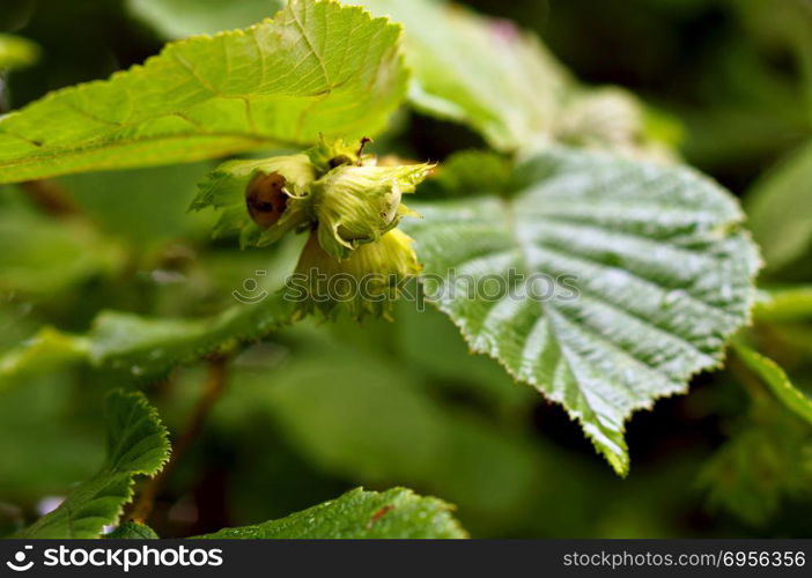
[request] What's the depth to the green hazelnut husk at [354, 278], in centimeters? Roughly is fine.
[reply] ~25 centimeters
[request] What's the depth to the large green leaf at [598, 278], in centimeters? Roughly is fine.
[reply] ~30 centimeters
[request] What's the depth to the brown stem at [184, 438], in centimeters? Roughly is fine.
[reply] ~33 centimeters
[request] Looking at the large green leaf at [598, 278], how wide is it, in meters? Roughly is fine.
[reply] ~0.08 meters
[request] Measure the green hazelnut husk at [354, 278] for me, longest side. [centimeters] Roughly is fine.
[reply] ~3 centimeters
